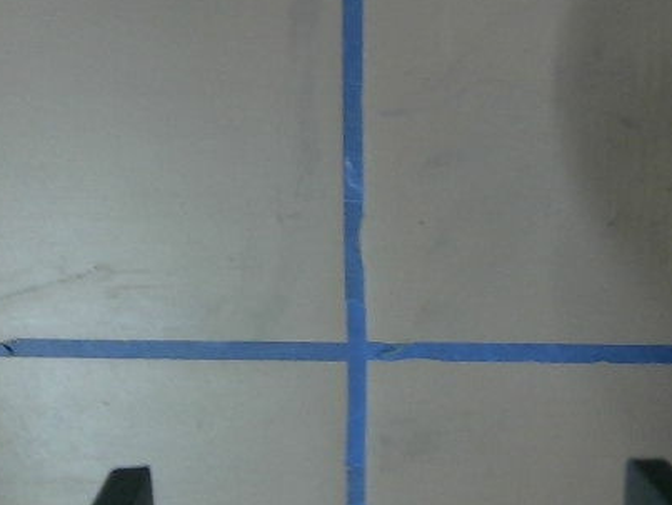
> Guess how far point column 507, row 329 is from the lens. Report lengths in cm. Leave out the unit.
38.9
> Guess how far point column 357, row 132 is from the lens. Report lengths in cm. Leave out the unit.
36.9
> Guess how far point column 119, row 382 is from the lens. Report lengths in cm. Leave out the unit.
40.3
> Guess how far point column 357, row 49 is from the lens. Report lengths in cm. Leave out the unit.
36.0
> Guess how far point column 22, row 255 is from the lens. Report lengths in cm. Leave out the unit.
39.0
> Guess how far point column 62, row 395 is from the lens. Report lengths in cm. Leave out the unit.
40.6
> what is distance of point column 561, row 224 to the camera
Report lengths in cm. Leave out the unit.
37.6
